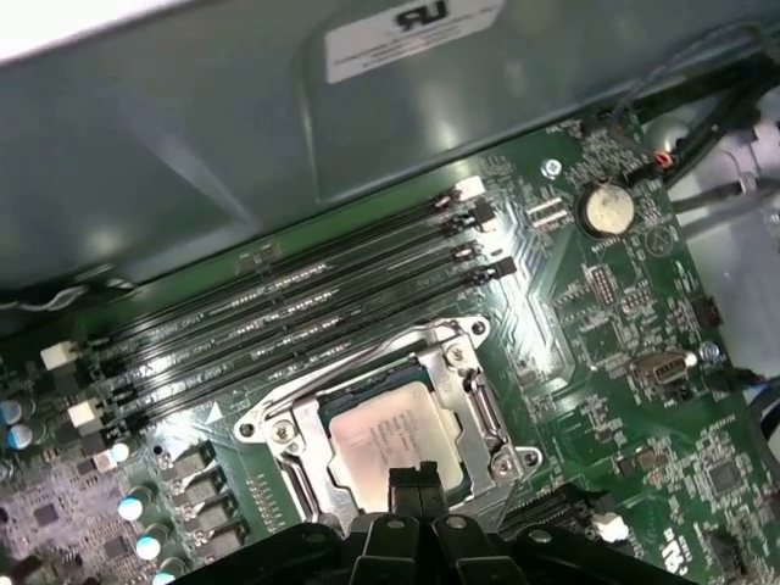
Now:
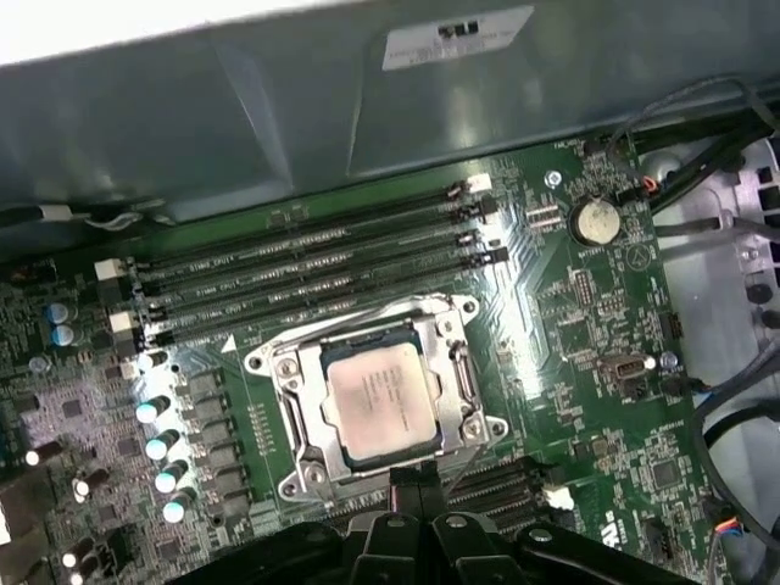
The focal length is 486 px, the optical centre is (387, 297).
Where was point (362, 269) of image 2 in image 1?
[351, 306]
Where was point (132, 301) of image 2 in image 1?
[93, 386]
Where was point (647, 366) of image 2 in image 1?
[689, 363]
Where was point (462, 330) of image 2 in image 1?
[474, 356]
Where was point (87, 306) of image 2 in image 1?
[44, 396]
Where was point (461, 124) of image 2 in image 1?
[438, 124]
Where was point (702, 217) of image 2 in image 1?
[720, 183]
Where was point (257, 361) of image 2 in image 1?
[249, 427]
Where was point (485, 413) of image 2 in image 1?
[514, 445]
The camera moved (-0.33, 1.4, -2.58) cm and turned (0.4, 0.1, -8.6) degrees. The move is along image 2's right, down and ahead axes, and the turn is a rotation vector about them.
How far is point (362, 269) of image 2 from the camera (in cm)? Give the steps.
Match in image 1: (351, 306)
Lens distortion: small
Corrected for the turn = (351, 306) rotated by (-0.4, -0.1, 8.6) degrees = (349, 304)
Shift in y = 304 − 269 = 35 px
Pixels from centre = 304 − 297 = 7 px
Depth = (focal length × move down − pixels from centre × move ahead) / shift = (486 × 1.4 − 7 × (-2.58)) / 35 = (680.4 − (-18.06)) / 35 = 698.46 / 35 = 20.0 cm
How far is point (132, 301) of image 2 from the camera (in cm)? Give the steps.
Match in image 1: (93, 386)
Lens distortion: small
Corrected for the turn = (93, 386) rotated by (-0.4, -0.1, 8.6) degrees = (81, 344)
Shift in x = 81 − 132 = -51 px
Pixels from centre = 81 − 387 = -306 px
Depth = (focal length × move right − pixels from centre × move ahead) / shift = (486 × (-0.33) − (-306) × (-2.58)) / (-51) = (-160.38 − 789.48) / (-51) = -949.86 / (-51) = 18.6 cm
